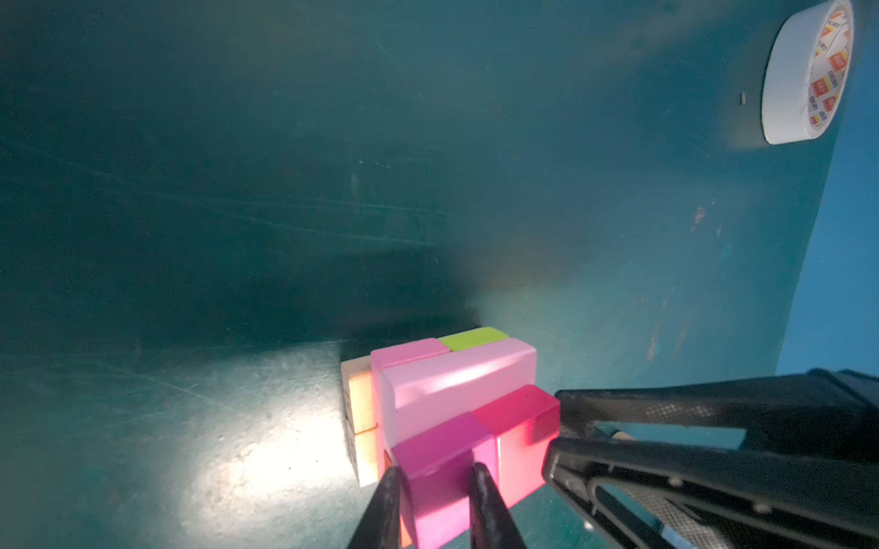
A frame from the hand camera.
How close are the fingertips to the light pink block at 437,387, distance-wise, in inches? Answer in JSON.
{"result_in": 1.0}

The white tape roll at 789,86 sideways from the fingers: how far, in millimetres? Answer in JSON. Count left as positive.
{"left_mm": -276}

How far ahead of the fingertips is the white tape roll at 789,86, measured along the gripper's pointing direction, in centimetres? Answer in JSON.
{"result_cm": 21.7}

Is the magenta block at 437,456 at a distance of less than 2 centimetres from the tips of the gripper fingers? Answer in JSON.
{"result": true}

